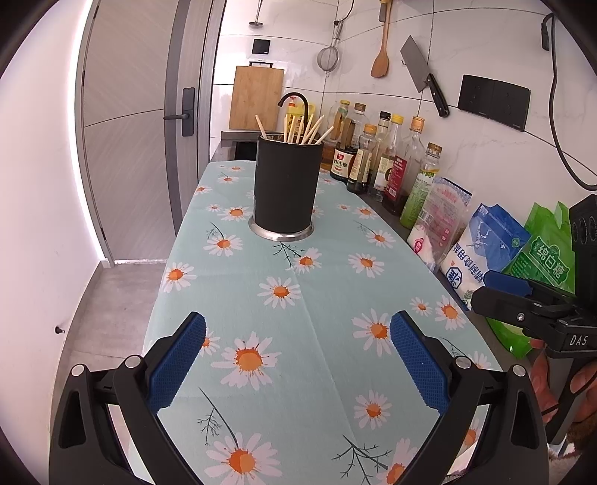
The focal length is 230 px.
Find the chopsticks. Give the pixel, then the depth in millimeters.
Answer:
(299, 129), 383 millimeters

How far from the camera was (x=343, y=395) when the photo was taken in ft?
0.618

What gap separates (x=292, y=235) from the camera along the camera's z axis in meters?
0.391

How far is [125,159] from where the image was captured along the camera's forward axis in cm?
100.5

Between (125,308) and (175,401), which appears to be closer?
(175,401)

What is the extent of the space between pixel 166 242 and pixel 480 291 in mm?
1680

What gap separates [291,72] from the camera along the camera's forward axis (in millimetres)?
959

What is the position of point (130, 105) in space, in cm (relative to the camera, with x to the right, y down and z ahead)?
(-94.6, -80.5, 82.9)

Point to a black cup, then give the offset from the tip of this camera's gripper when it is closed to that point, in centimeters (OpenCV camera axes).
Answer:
[287, 187], offset (-1.9, -13.0, 21.0)

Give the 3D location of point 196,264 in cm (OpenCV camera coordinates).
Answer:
(-15.0, 2.1, 31.1)

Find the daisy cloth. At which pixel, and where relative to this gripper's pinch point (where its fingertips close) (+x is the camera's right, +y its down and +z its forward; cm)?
(299,299), offset (-0.1, 2.7, 15.7)

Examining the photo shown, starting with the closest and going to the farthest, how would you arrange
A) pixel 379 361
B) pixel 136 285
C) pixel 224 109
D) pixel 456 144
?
pixel 379 361 → pixel 456 144 → pixel 224 109 → pixel 136 285

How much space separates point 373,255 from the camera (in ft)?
1.277

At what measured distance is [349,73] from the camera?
2.517 feet

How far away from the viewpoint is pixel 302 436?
0.151 meters

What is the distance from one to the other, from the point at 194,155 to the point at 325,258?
3.753ft

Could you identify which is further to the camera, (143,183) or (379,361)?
(143,183)

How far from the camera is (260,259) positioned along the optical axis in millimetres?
341

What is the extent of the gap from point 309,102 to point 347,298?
1.182 metres

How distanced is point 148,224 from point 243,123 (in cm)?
90.0
